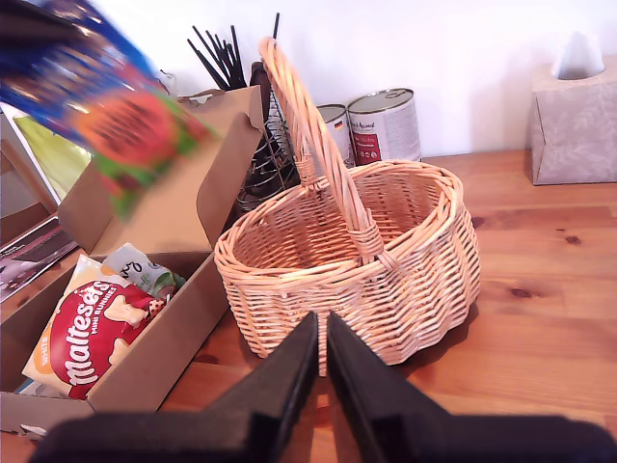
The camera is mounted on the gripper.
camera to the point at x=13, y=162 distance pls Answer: 93.7 centimeters.
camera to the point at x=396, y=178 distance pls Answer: 42.1 centimeters.
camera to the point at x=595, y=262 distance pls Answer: 41.0 centimeters.
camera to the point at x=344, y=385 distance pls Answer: 9.3 centimeters.
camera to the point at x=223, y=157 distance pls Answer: 50.0 centimeters.
